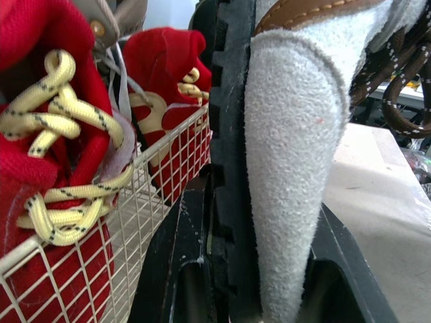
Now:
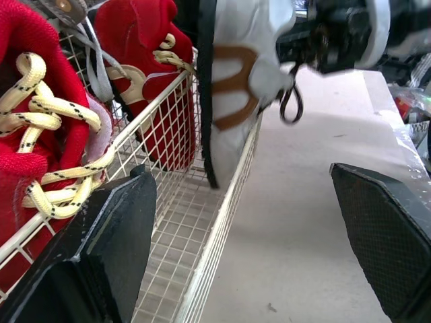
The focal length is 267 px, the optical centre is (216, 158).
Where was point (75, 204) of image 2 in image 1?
[80, 229]
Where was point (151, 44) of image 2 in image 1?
[176, 75]
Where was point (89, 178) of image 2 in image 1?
[100, 200]
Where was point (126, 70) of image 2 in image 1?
[149, 97]
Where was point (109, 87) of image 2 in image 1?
[129, 111]
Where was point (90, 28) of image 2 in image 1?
[119, 53]
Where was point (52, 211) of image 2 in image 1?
[52, 234]
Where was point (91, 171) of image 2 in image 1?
[104, 191]
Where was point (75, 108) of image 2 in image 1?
[99, 115]
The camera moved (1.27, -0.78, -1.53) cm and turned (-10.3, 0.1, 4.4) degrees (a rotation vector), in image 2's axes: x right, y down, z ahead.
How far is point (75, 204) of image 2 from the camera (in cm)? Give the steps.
Match in image 1: (80, 229)
Lens distortion: small
Without the rotation = (80, 229) rotated by (10.3, -0.1, -4.4) degrees = (88, 189)
Disparity in y = 189 - 204 = -15 px
Pixels from centre = 189 - 158 = 31 px
Depth = (focal length * move down - pixels from centre * move ahead) / disparity = (267 * (-0.78) - 31 * (-1.53)) / (-15) = (-208.26 - (-47.43)) / (-15) = -160.83 / (-15) = 10.7 cm
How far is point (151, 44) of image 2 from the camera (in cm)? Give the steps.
Match in image 1: (176, 75)
Lens distortion: small
Without the rotation = (176, 75) rotated by (10.3, -0.1, -4.4) degrees = (164, 22)
Disparity in y = 22 - 44 = -22 px
Pixels from centre = 22 - 158 = -136 px
Depth = (focal length * move down - pixels from centre * move ahead) / disparity = (267 * (-0.78) - (-136) * (-1.53)) / (-22) = (-208.26 - 208.08) / (-22) = -416.34 / (-22) = 18.9 cm
